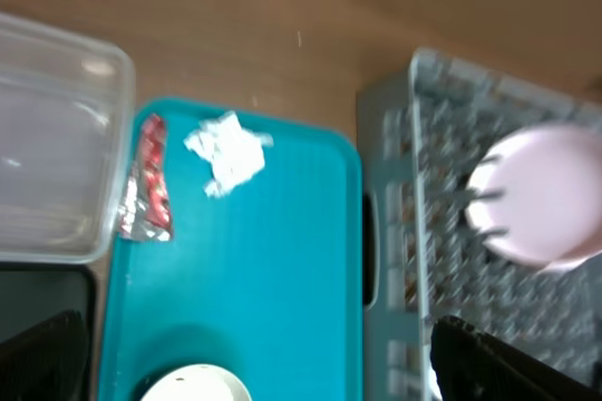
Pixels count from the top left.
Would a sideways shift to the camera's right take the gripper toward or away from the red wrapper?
Away from
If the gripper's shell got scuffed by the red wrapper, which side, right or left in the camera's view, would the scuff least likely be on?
Right
